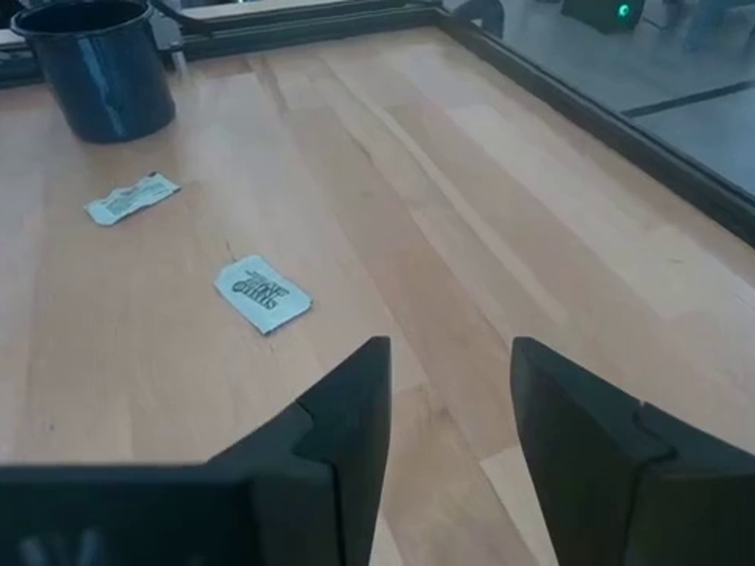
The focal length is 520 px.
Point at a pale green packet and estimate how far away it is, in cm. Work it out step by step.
Position in the image: (260, 293)
Endpoints: (242, 312), (279, 274)
Size in pixels = sqrt((279 - 242)**2 + (312 - 274)**2) = 53 px
Physical size ~ 3.3 cm
Depth = focal length * physical size / size in pixels = 520 * 3.3 / 53 = 32.4 cm
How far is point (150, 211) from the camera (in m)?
0.363
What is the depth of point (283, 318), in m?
0.291
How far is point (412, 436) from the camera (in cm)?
24.1
